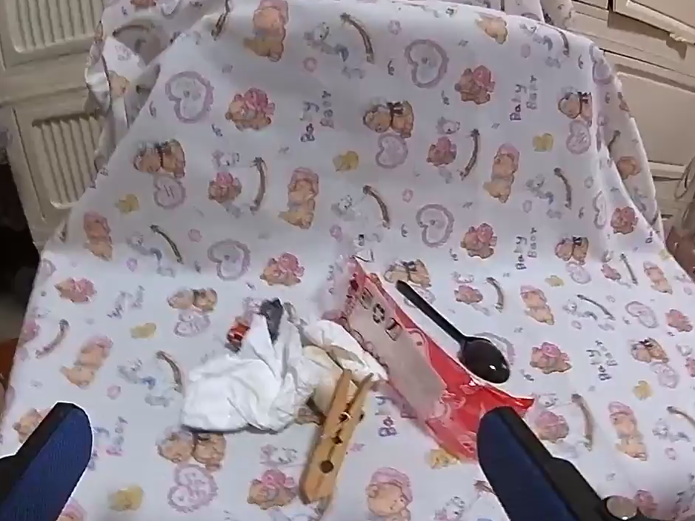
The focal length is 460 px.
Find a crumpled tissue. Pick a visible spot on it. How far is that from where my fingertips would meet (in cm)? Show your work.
Where the fingertips would meet: at (280, 393), depth ≈ 13.1 cm
Crumpled tissue: at (251, 385), depth ≈ 23.9 cm
Forward = object depth - fingertip depth = 23.9 - 13.1 = 10.8 cm
Right of the fingertips ≈ -1.5 cm
Down from the fingertips ≈ 2.5 cm
Total distance = √(forward² + right² + down²) = √(10.8² + (-1.5)² + 2.5²) = 11.2 cm
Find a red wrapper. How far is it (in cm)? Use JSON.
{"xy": [421, 367], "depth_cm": 22.5}
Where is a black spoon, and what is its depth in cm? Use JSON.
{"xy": [469, 346], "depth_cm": 28.0}
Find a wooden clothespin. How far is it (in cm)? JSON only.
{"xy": [334, 437], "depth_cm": 21.1}
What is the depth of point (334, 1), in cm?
26.8
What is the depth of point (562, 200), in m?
0.334
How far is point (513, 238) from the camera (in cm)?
35.5
